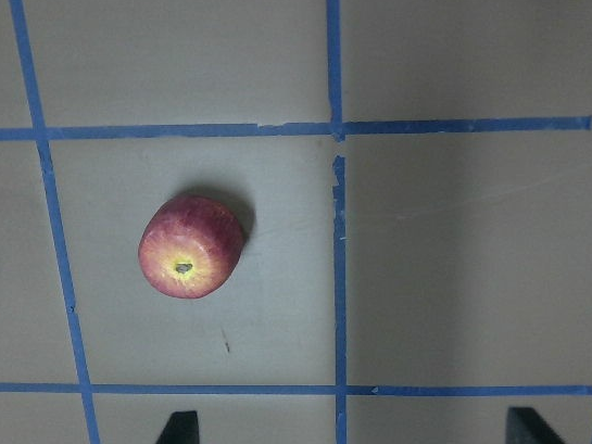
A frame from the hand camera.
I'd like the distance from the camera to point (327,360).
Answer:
That's 17.9 in.
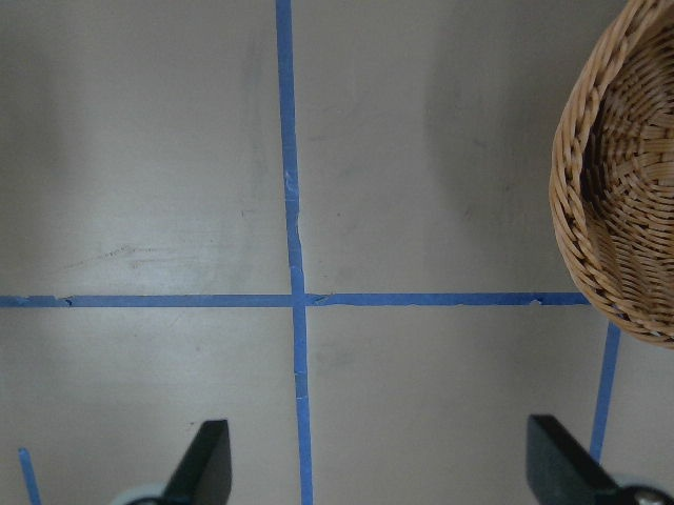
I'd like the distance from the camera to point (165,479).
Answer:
That's 16.7 in.
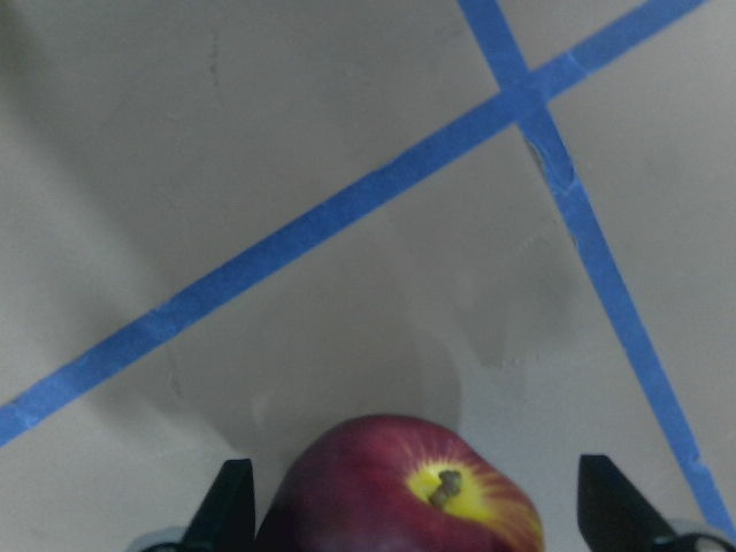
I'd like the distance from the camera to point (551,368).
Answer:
That's 7.1 in.
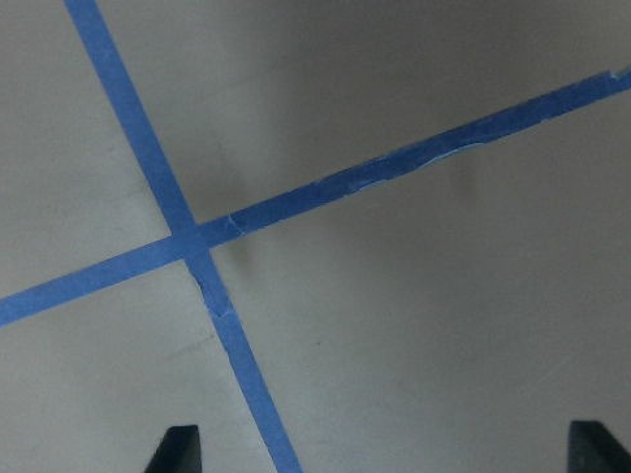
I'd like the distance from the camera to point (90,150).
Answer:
That's 8.7 in.
